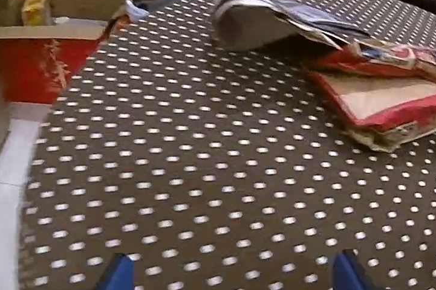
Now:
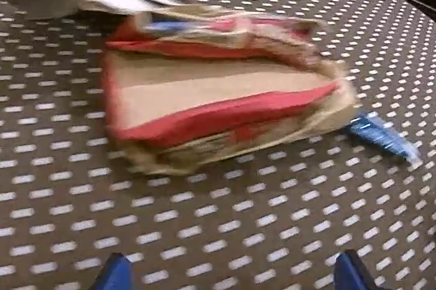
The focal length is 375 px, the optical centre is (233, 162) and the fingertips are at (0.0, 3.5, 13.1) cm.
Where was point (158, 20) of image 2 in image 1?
[363, 48]
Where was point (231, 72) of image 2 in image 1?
[403, 84]
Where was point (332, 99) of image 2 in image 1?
out of view
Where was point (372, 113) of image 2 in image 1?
out of view
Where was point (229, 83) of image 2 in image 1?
[407, 91]
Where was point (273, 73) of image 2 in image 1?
[426, 85]
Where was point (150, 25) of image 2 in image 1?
[361, 52]
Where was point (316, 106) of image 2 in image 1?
out of view
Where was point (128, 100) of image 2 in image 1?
[352, 102]
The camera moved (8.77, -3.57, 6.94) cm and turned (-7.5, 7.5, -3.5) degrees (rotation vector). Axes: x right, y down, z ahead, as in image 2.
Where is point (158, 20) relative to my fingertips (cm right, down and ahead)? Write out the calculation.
Match in image 1: (363, 48)
Lens distortion: too large to triangulate
Estimated depth ≈ 14.1 cm
Right of the camera ≈ -3.0 cm
Down from the camera ≈ -5.7 cm
From the fingertips = (right, down, depth) − fingertips = (-3.0, -5.7, 14.1) − (0.0, 3.5, 13.1) = (-3.0, -9.2, 1.0) cm
Between the fingers? no
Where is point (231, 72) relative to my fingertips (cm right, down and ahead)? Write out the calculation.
Match in image 1: (403, 84)
Lens distortion: too large to triangulate
Estimated depth ≈ 15.7 cm
Right of the camera = (x − centre x) × depth / focal length = (231 − 233) × 15.7 / 375 = -0.1 cm
Down from the camera = (y − centre y) × depth / focal length = (72 − 162) × 15.7 / 375 = -3.8 cm
From the fingertips = (right, down, depth) − fingertips = (-0.1, -3.8, 15.7) − (0.0, 3.5, 13.1) = (-0.1, -7.3, 2.6) cm
Between the fingers? no
